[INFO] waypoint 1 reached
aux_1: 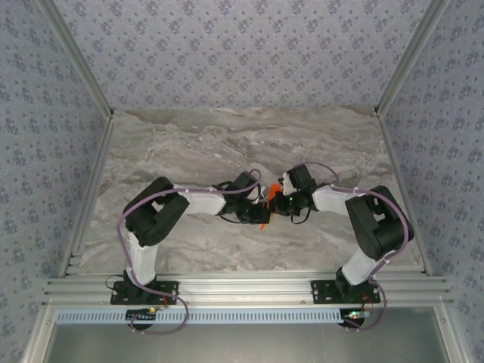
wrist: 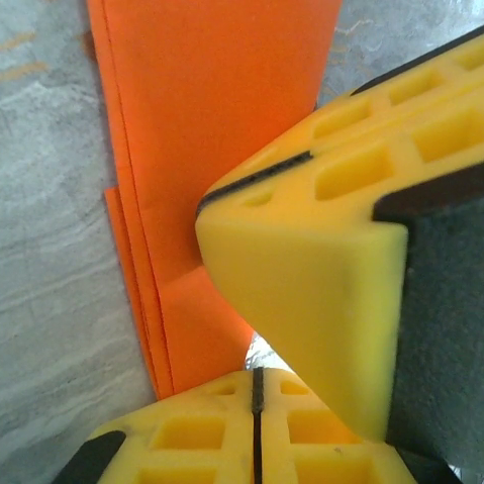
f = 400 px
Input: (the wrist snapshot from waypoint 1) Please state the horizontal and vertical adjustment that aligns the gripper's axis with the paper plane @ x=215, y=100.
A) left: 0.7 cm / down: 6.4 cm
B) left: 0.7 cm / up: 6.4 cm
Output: B) left: 0.7 cm / up: 6.4 cm
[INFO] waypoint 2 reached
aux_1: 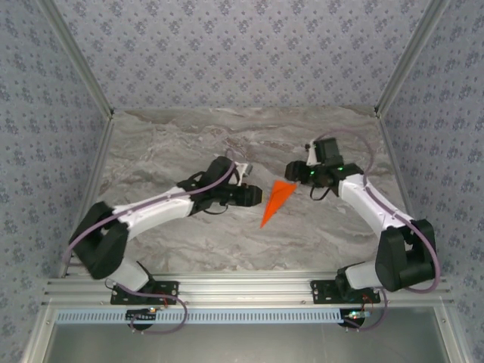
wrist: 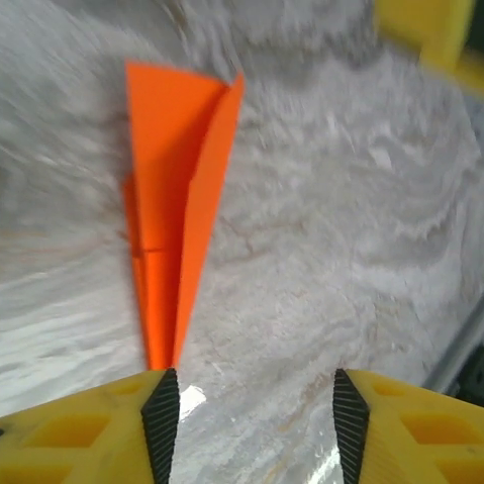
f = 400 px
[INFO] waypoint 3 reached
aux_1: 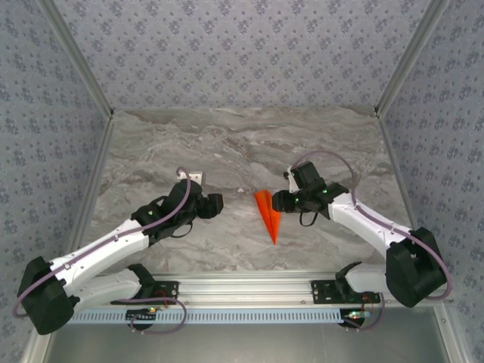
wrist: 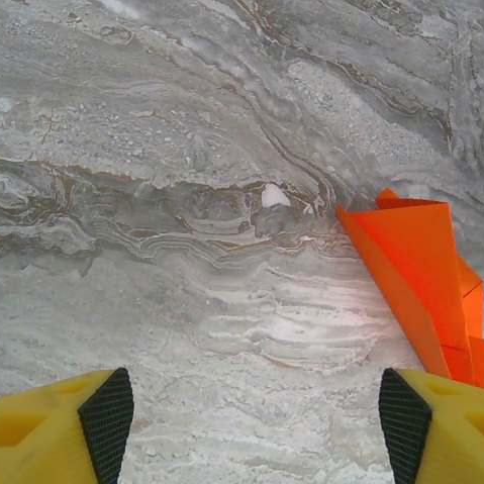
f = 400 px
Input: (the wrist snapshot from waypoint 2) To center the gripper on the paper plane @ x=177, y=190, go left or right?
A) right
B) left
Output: B) left
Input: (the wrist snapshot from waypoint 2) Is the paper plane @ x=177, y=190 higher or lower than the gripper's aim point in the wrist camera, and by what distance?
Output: Up: 0.3 cm
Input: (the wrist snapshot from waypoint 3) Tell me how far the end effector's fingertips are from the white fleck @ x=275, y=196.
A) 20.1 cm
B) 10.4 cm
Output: A) 20.1 cm
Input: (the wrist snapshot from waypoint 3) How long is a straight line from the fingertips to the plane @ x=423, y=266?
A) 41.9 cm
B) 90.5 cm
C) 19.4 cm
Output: C) 19.4 cm
